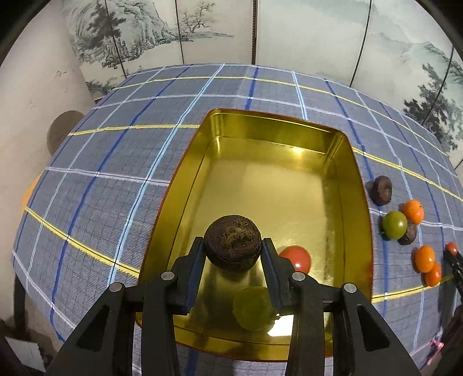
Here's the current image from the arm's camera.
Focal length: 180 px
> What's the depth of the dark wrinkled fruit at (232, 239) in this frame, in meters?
0.105m
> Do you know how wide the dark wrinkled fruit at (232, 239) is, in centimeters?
3.5cm
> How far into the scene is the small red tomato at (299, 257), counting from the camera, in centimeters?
13.1cm
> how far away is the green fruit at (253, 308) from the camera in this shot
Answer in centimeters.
10.9cm
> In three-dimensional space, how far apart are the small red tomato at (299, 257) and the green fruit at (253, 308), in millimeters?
55mm
